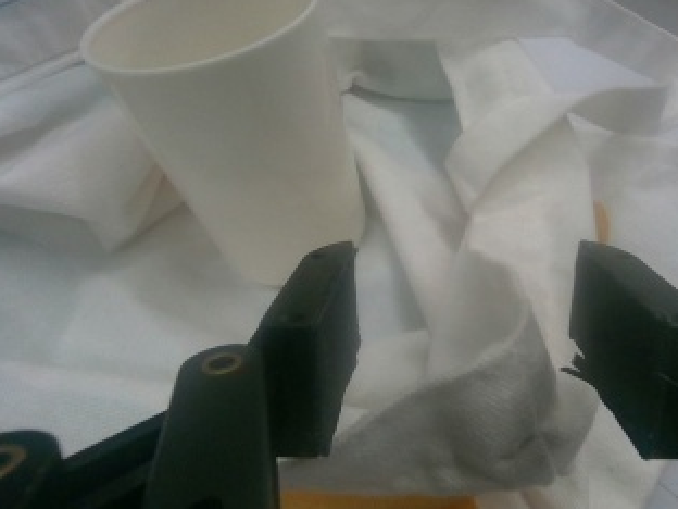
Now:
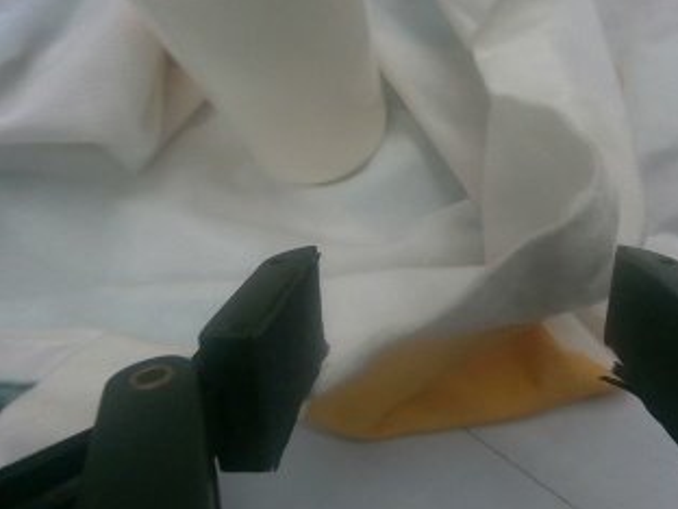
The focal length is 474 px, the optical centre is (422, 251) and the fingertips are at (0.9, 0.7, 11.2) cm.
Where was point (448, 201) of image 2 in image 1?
[407, 328]
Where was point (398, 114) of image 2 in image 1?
[378, 230]
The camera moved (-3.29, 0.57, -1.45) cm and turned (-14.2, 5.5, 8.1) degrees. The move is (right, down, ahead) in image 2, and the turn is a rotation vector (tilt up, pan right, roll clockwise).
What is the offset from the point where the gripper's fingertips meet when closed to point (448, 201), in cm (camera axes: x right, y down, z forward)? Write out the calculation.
Same point in image 1: (407, 328)
Lens distortion: small
Corrected for the turn = (407, 328) rotated by (14.2, -5.5, -8.1) degrees = (364, 215)
Parallax in x = 364 - 448 = -84 px
Pixels from centre = 364 - 422 = -58 px
Depth = (focal length * move right - pixels from centre * move ahead) / parallax = (474 * (-3.29) - (-58) * (-1.45)) / (-84) = (-1559.46 - 84.1) / (-84) = -1643.56 / (-84) = 19.6 cm
Right of the camera = (x - centre x) * depth / focal length = (448 - 422) * 19.6 / 474 = 1.1 cm
Down from the camera = (y - centre y) * depth / focal length = (201 - 251) * 19.6 / 474 = -2.1 cm
From the fingertips = (right, down, depth) - fingertips = (1.1, -2.1, 19.6) - (0.9, 0.7, 11.2) = (0.2, -2.8, 8.4) cm
Between the fingers? no
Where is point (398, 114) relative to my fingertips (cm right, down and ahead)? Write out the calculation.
Same point in image 1: (378, 230)
Lens distortion: small
Corrected for the turn = (378, 230) rotated by (14.2, -5.5, -8.1) degrees = (317, 118)
Parallax in x = 317 - 398 = -81 px
Pixels from centre = 317 - 422 = -105 px
Depth = (focal length * move right - pixels from centre * move ahead) / parallax = (474 * (-3.29) - (-105) * (-1.45)) / (-81) = (-1559.46 - 152.25) / (-81) = -1711.71 / (-81) = 21.1 cm
Right of the camera = (x - centre x) * depth / focal length = (398 - 422) * 21.1 / 474 = -1.1 cm
Down from the camera = (y - centre y) * depth / focal length = (114 - 251) * 21.1 / 474 = -6.1 cm
From the fingertips = (right, down, depth) - fingertips = (-1.1, -6.1, 21.1) - (0.9, 0.7, 11.2) = (-2.0, -6.8, 9.9) cm
Between the fingers? no
